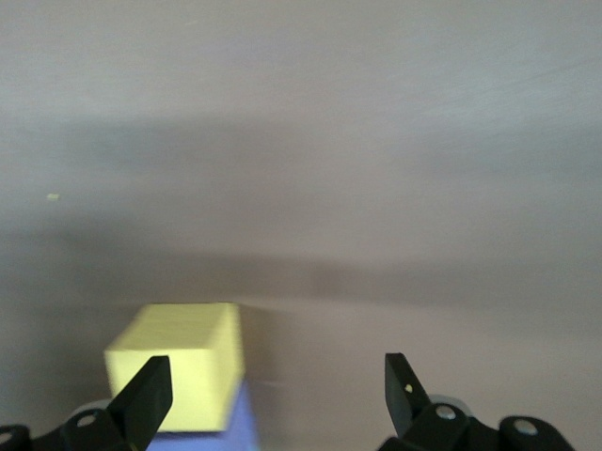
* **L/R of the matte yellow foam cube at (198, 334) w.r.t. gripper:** left
